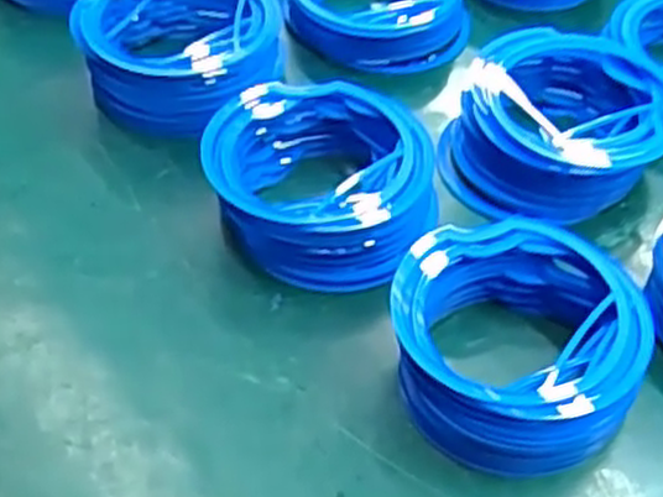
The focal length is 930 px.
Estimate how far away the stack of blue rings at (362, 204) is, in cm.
42.2
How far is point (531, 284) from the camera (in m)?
0.358
